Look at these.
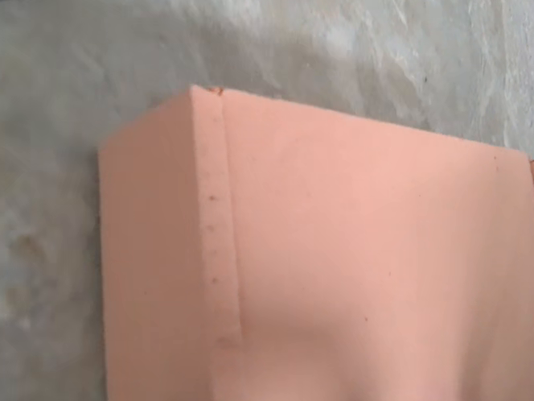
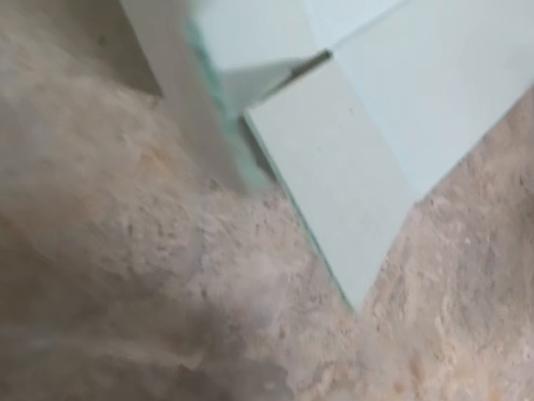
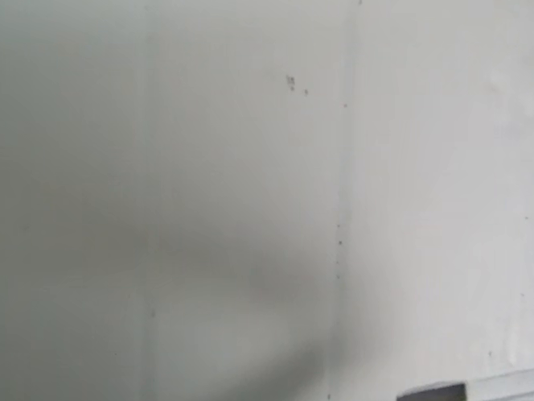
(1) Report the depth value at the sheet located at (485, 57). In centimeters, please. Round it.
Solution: 12 cm
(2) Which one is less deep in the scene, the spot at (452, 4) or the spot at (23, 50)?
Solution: the spot at (23, 50)
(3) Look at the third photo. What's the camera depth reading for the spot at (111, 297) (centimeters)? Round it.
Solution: 9 cm
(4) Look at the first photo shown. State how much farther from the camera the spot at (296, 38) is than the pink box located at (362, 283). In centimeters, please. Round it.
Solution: 6 cm
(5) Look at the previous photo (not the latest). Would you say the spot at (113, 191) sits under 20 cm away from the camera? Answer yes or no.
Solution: yes
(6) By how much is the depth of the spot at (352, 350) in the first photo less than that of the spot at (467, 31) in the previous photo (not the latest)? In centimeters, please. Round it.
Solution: 3 cm
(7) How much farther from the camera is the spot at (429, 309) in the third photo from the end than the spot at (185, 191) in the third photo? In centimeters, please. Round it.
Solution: 3 cm
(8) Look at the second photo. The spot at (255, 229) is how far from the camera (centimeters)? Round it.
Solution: 11 cm
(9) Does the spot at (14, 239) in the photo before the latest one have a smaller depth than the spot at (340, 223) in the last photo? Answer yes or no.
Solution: yes
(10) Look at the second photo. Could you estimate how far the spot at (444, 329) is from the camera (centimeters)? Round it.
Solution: 15 cm
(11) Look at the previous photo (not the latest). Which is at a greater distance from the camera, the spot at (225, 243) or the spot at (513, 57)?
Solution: the spot at (513, 57)
